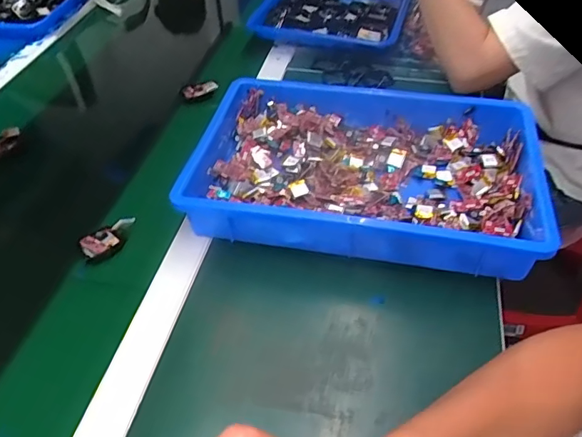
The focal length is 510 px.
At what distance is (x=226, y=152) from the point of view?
0.651 m

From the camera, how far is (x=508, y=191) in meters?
0.566

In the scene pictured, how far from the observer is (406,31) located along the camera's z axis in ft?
2.906

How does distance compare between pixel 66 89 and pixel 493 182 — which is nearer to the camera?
pixel 493 182

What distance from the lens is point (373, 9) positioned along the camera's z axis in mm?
877

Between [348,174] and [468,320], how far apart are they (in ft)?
0.671

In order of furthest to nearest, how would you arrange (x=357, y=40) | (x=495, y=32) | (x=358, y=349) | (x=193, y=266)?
(x=357, y=40)
(x=495, y=32)
(x=193, y=266)
(x=358, y=349)

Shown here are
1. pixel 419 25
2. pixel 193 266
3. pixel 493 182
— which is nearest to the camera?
pixel 193 266

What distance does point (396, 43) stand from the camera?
835mm

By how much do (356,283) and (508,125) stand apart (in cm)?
27.7

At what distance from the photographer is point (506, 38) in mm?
686

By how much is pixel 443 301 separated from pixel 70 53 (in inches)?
84.28

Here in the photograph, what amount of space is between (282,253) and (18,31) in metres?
0.728

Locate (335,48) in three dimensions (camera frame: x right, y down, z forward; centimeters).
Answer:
(7.1, -27.1, 81.9)

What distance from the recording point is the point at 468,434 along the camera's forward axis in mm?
337

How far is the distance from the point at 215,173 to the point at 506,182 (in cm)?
32.9

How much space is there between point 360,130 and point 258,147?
0.134 metres

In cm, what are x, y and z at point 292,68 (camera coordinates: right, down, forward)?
(0.3, -23.9, 81.6)

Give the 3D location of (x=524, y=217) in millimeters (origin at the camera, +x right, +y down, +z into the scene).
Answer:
(241, -1, 530)

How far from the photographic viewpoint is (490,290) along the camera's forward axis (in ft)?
1.684

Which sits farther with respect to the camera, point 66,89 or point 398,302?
point 66,89

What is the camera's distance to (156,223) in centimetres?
101.9

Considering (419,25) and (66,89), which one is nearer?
(419,25)
